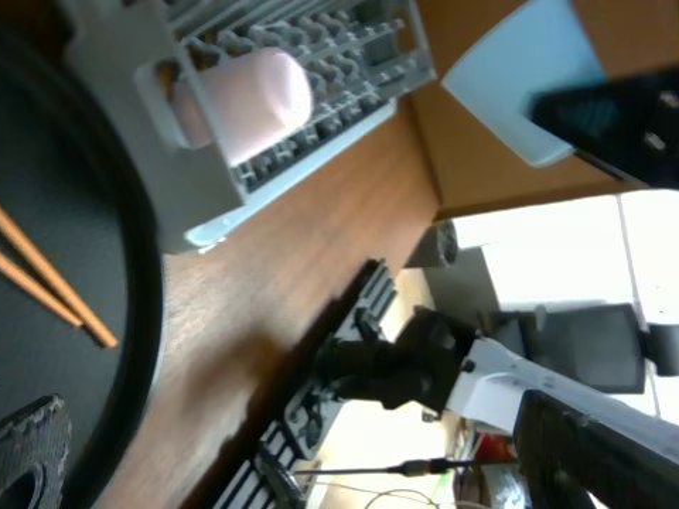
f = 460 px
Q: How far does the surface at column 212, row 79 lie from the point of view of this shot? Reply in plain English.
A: I'd say 316 mm.
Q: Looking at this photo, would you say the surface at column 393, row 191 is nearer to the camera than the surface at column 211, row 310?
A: No
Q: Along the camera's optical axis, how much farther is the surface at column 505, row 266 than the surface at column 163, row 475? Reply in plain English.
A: That's about 2293 mm.
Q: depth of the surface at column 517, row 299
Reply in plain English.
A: It's roughly 2675 mm from the lens.
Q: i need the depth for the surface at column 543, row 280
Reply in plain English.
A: 2564 mm or so.
